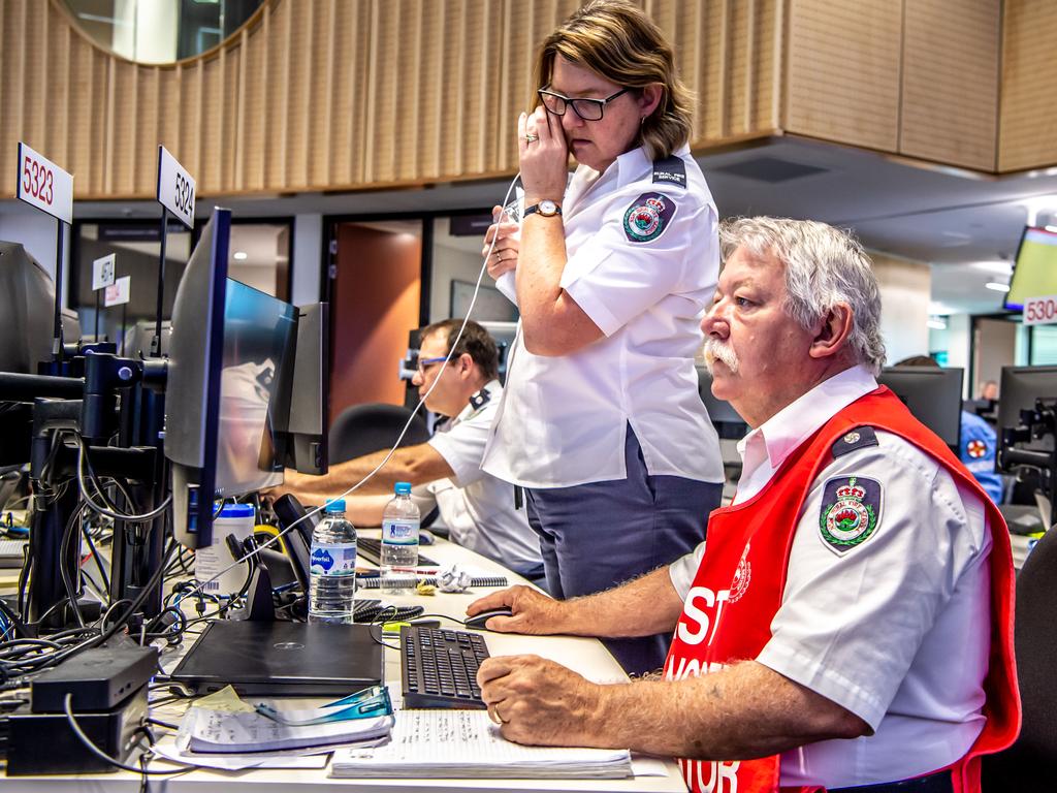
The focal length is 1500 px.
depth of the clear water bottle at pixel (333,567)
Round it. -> Approx. 215 centimeters
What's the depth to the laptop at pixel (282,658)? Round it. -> Approx. 184 centimeters
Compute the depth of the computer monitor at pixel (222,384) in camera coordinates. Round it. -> Approx. 176 centimeters
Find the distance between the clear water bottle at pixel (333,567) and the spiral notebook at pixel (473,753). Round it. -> Approx. 61 centimeters
